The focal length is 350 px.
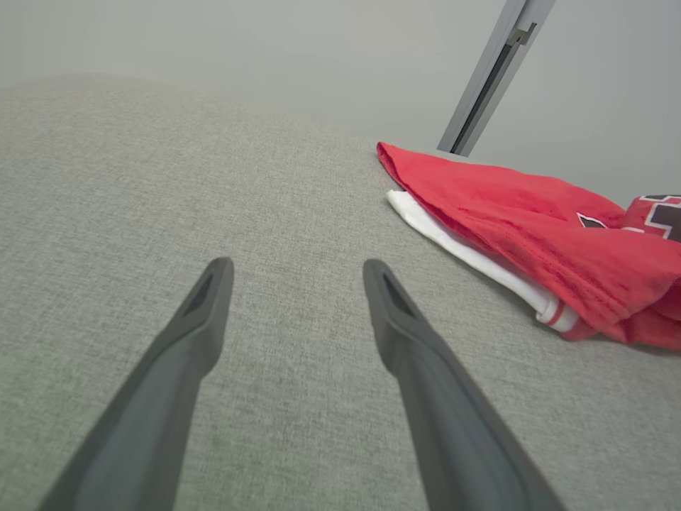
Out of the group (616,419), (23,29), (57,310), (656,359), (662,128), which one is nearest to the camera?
(57,310)

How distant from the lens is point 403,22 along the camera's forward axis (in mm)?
582

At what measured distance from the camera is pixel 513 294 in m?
0.224

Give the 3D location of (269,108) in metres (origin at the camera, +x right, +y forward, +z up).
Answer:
(-0.078, 0.374, 0.162)

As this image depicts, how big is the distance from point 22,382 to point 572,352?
0.853 feet

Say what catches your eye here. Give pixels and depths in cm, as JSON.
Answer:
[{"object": "garment", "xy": [566, 242], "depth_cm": 20.7}]

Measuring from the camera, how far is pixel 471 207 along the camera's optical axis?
0.257 metres

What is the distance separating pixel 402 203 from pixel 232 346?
163mm

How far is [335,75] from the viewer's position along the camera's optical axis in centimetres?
63.6

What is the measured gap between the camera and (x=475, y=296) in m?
0.214

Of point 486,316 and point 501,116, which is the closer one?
point 486,316

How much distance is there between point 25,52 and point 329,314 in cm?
86.4

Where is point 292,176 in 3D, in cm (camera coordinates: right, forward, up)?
(-3.7, 26.4, 6.0)

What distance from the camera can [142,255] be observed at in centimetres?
17.3

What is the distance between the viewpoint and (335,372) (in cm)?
15.6

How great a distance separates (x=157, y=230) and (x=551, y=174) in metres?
0.807

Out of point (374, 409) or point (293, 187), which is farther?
point (293, 187)

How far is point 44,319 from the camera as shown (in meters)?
0.137
